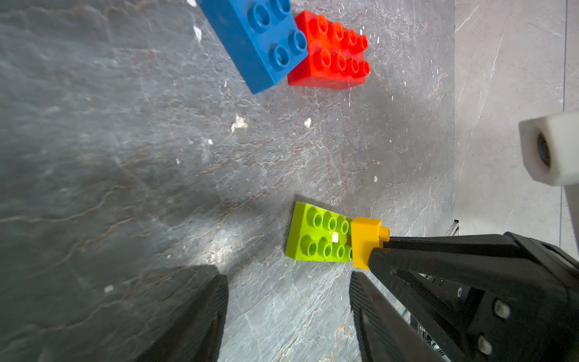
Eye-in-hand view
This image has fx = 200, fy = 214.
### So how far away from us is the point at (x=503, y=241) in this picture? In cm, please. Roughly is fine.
11 centimetres

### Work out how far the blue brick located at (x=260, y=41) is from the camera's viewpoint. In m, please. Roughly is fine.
0.09 metres

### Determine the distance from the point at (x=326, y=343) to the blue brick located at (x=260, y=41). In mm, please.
191 millimetres

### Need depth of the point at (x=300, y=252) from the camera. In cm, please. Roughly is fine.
12 centimetres

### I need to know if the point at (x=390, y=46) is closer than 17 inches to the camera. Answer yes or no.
yes

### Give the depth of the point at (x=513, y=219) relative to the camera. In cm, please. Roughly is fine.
48 centimetres

